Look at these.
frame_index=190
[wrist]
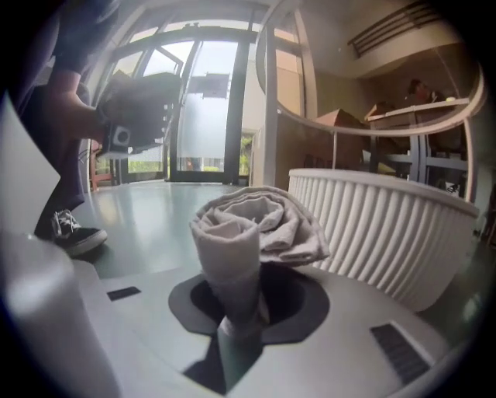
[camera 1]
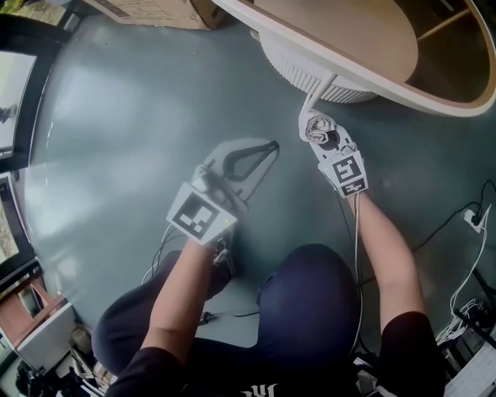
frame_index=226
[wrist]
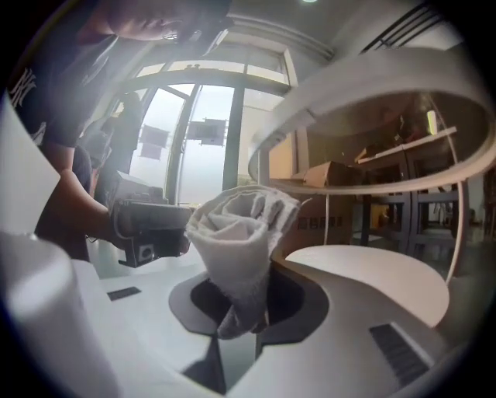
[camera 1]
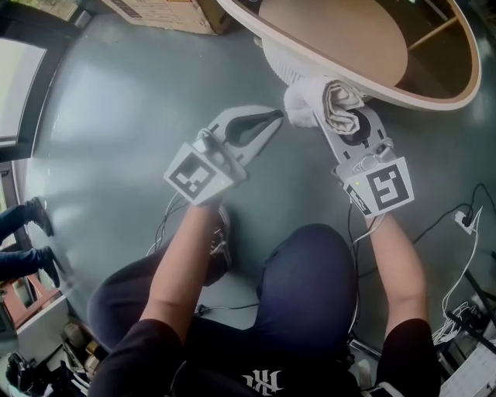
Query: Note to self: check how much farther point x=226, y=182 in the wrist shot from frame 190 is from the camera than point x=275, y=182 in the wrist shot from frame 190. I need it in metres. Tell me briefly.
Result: 0.92 metres more distance.
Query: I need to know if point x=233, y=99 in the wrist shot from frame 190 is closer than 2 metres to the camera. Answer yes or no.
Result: Yes
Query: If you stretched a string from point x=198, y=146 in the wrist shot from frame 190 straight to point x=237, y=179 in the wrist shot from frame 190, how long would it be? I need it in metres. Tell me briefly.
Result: The distance is about 0.64 metres.
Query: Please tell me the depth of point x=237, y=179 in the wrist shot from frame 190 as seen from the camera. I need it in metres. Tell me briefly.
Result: That's 1.46 metres.
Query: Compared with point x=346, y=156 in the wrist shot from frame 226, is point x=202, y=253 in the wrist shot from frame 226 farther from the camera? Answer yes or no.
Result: No
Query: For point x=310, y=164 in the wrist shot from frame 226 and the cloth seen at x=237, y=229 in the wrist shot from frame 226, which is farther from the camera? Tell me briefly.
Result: Point x=310, y=164 in the wrist shot from frame 226 sits farther back.
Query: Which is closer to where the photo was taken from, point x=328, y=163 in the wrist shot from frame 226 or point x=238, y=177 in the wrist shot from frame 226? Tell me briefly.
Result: Pretty sure it's point x=328, y=163 in the wrist shot from frame 226.
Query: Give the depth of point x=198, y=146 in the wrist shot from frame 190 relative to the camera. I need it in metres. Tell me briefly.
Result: Maybe 1.31 metres.
